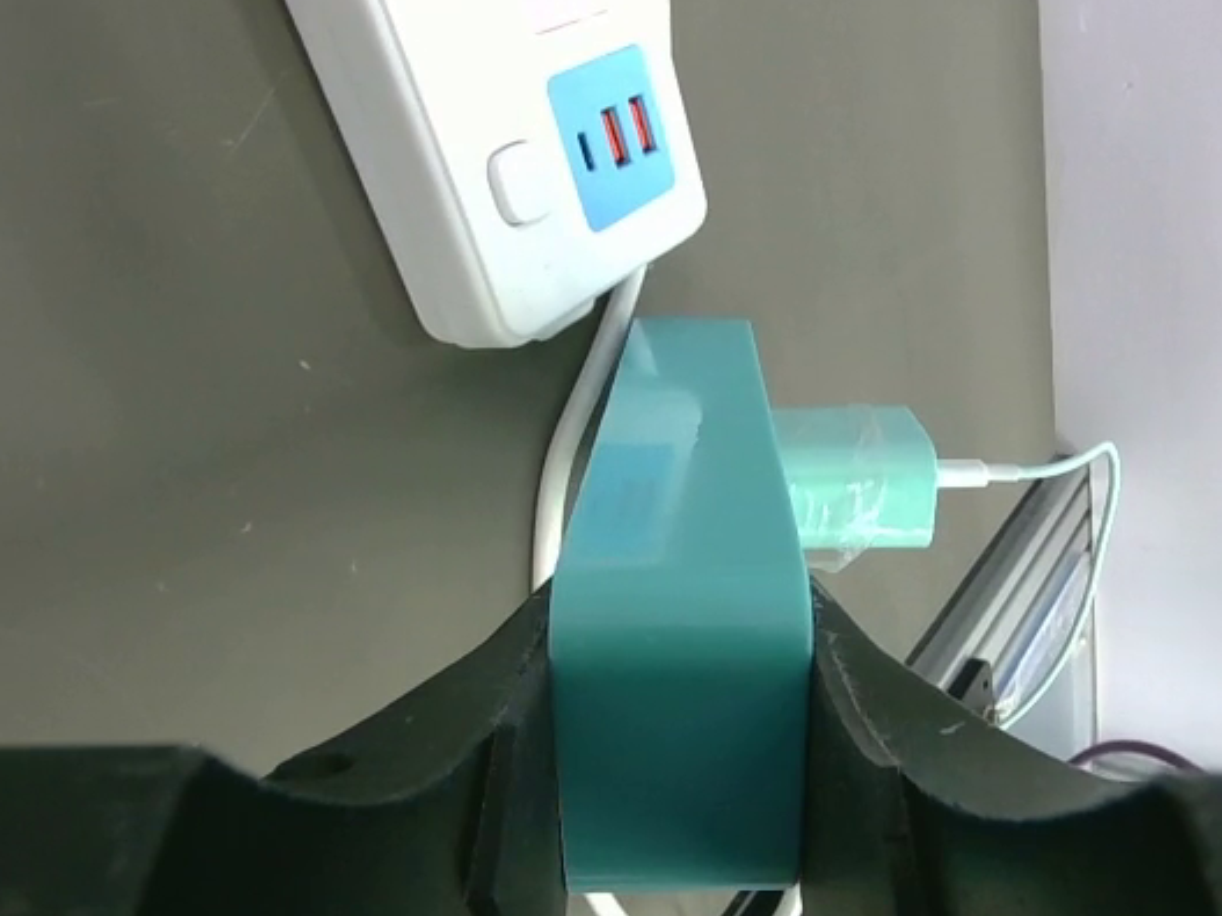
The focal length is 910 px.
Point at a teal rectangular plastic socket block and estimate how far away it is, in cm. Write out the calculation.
Position in the image: (682, 627)
Opposite edges: (553, 606), (810, 606)
Size in pixels = 810 - 553 = 257 px
Physical size ≈ 3.1 cm
Distance = focal length · physical size / size in pixels = 910 · 3.1 / 257 = 11.0 cm
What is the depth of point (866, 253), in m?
0.36
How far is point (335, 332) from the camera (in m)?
0.19
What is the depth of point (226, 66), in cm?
16.7
